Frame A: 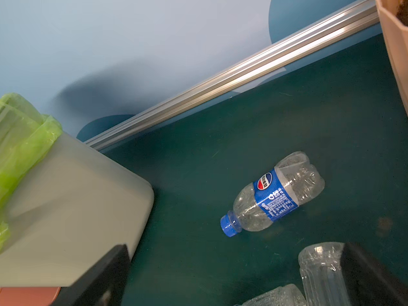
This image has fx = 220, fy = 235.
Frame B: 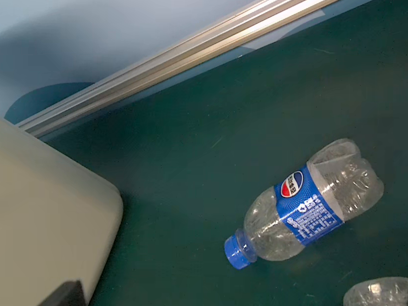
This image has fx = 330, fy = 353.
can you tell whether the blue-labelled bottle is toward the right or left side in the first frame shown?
right
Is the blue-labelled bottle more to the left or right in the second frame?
right
